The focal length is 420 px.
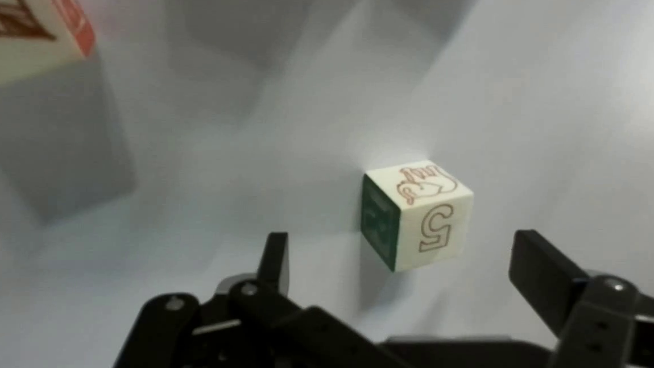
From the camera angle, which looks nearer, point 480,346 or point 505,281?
point 480,346

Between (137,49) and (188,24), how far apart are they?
1.6 cm

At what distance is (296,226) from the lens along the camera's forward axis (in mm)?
168

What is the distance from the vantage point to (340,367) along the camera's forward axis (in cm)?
7.9

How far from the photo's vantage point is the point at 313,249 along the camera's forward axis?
0.580 feet

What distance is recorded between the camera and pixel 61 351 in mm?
157

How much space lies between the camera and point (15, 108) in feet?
0.385

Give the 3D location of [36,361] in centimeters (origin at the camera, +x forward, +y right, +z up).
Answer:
(15.5, -11.0, -6.7)

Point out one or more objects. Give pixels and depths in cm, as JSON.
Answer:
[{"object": "block", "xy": [433, 231], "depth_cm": 15.2}]

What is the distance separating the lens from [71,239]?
139 mm

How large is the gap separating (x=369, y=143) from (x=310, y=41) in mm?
46

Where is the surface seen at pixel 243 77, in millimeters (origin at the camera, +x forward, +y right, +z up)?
(135, -27, 34)

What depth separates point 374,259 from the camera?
7.54 inches

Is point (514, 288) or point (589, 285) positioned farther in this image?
point (514, 288)

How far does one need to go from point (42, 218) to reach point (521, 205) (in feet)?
0.665

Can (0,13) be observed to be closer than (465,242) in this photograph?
Yes

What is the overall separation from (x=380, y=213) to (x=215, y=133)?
0.067m

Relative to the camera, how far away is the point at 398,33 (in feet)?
0.478
